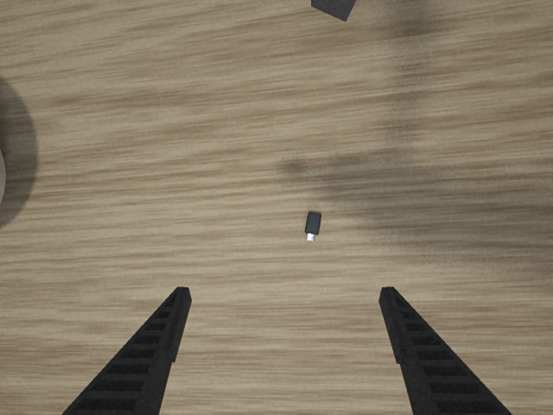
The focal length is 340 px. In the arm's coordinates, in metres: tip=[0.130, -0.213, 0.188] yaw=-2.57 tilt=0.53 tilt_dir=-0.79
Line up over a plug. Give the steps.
Plug: pixel (313, 225)
Spot straight below the gripper: (306, 228)
Gap right in the image ≈ 0.007 m
Gap up in the image ≈ 0.004 m
Image right, in the arm's axes = (cos(yaw), sin(yaw)) = (cos(-2.57), sin(-2.57)) = (-0.841, -0.541)
Image up, in the arm's axes = (-sin(yaw), cos(yaw)) = (0.541, -0.841)
Move = gap right * image right + gap up * image up = 0.007 * (-0.841, -0.541) + 0.004 * (0.541, -0.841) = (-0.004, -0.007) m
New position = tip + move = (0.130, -0.213) + (-0.004, -0.007) = (0.126, -0.220) m
Length of the move = sqrt((-0.004)^2 + (-0.007)^2) = 0.008 m
Already lined up (within 0.02 m)? 0.008 < 0.02, so yes
